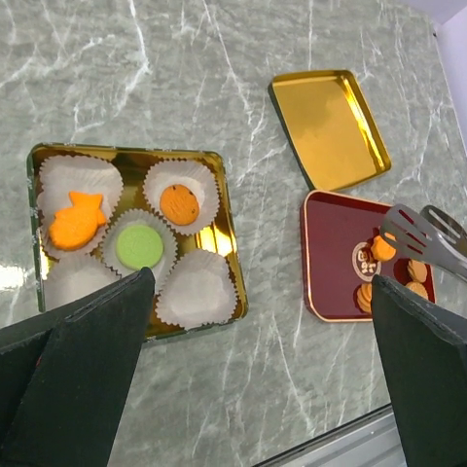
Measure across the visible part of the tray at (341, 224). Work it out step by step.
Actual span ≈ 16.7 cm
Edge pixels: (353, 197), (357, 320)
Span in pixels = √((357 - 353)² + (320 - 197)²) = 123 px
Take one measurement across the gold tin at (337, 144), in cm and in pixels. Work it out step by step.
Actual span ≈ 17.9 cm
Edge pixels: (306, 71), (354, 184)
Span in pixels = √((354 - 306)² + (184 - 71)²) = 123 px
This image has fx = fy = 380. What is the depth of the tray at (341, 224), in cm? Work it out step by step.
Depth = focal length × actual span / span in pixels = 380 × 16.7 / 123 = 51.6 cm
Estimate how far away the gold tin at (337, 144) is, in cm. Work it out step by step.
Depth = focal length × actual span / span in pixels = 380 × 17.9 / 123 = 55.3 cm
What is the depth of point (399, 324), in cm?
11.6
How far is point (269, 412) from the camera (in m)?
0.41
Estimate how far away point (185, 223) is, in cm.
38.5
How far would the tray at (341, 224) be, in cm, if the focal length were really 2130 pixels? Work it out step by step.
Depth = focal length × actual span / span in pixels = 2130 × 16.7 / 123 = 289.2 cm
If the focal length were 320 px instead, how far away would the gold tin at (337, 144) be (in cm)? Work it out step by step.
Depth = focal length × actual span / span in pixels = 320 × 17.9 / 123 = 46.6 cm
